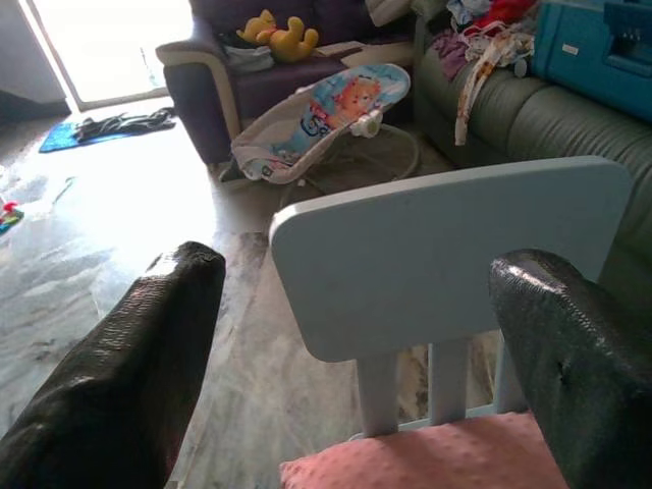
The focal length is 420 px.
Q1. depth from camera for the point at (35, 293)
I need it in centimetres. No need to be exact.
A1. 122

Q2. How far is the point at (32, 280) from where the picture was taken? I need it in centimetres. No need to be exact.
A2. 126

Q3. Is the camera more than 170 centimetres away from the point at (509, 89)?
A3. no

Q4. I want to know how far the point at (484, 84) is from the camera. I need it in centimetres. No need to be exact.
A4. 117

